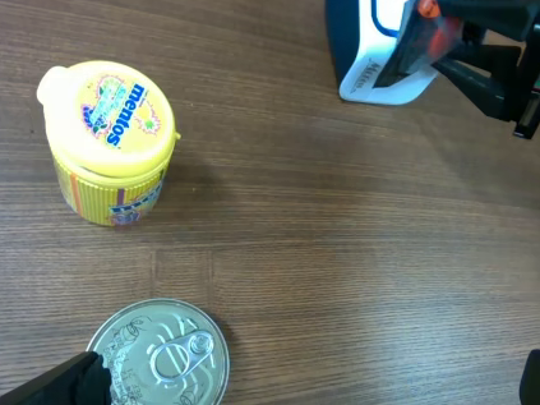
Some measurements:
Please work out how wide the yellow can at (112, 136) is. In cm, please.
Answer: 5.4 cm
How far off is the yellow can at (112, 136) from whoever took this picture (cm)?
Answer: 17.7 cm
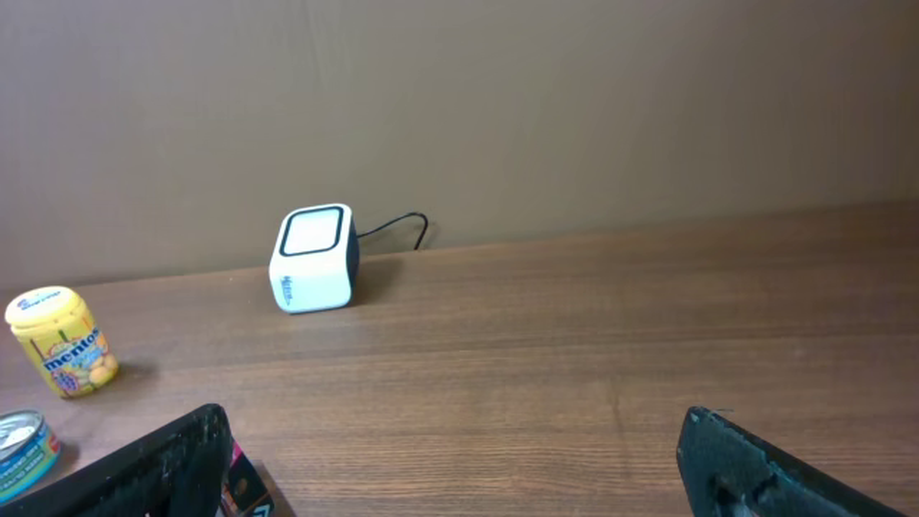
How far off is the can at (49, 316) from whoever took this picture (cm)?
Answer: 41.9 cm
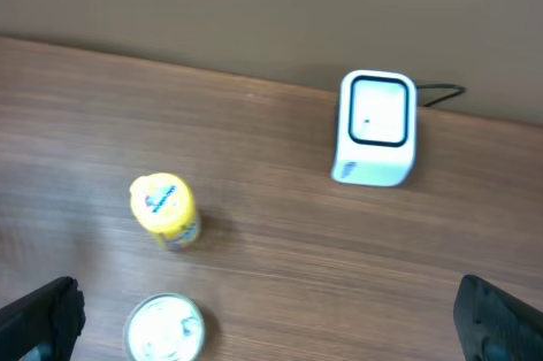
How far off is the small box at (377, 102) from whoever took this picture (cm)?
Answer: 44.0 cm
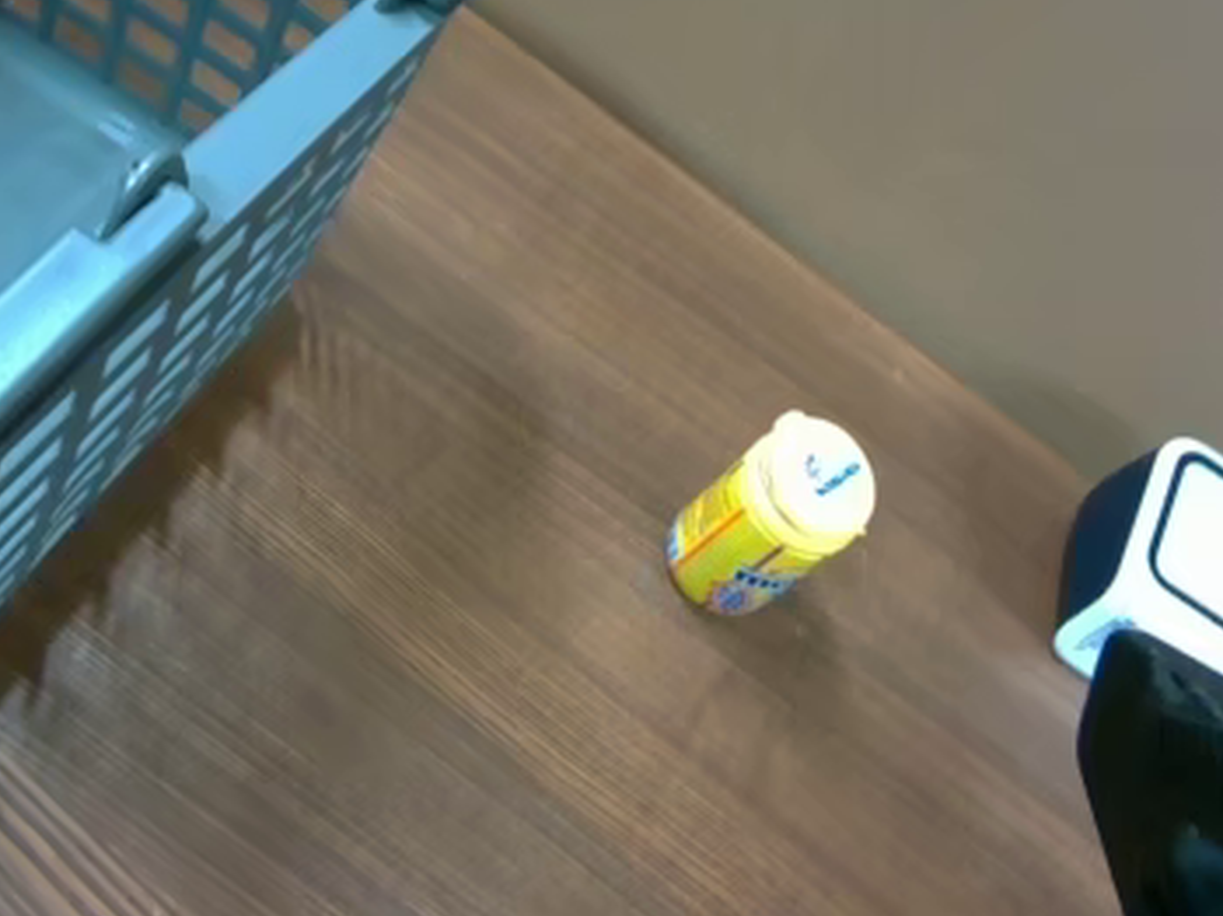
How far off is the yellow can at (784, 508) from whoever took this picture (cm)?
Answer: 46.6 cm
